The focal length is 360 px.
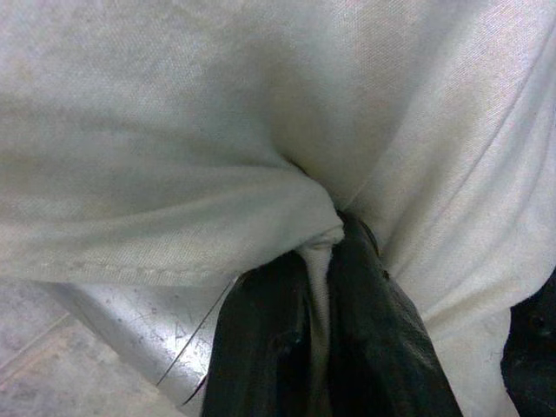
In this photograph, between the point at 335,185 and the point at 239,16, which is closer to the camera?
the point at 239,16

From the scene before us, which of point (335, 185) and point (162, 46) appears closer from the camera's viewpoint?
point (162, 46)

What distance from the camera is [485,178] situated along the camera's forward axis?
0.265 feet

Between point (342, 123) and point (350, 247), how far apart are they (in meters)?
0.024

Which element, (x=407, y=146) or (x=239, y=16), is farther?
(x=407, y=146)

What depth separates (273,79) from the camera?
6.2cm

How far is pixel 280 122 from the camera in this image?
0.068 meters

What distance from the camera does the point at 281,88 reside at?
63mm

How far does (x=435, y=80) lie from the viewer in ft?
0.226

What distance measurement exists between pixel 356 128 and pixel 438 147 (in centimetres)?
1.9

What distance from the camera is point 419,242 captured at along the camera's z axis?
0.084 meters

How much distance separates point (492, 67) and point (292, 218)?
0.051 meters

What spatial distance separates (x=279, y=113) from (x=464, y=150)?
0.134ft

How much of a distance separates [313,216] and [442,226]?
0.036 metres

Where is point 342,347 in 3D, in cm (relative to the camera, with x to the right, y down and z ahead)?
(1.1, 2.4, 6.0)

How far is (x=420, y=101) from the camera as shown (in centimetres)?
7.0

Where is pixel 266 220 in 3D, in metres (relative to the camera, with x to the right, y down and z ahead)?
(-0.002, 0.002, 0.063)

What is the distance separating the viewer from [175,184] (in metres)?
0.061

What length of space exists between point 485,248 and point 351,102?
5.6 cm

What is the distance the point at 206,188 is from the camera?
6.2 cm

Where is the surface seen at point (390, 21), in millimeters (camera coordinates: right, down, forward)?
(19, -32, 60)
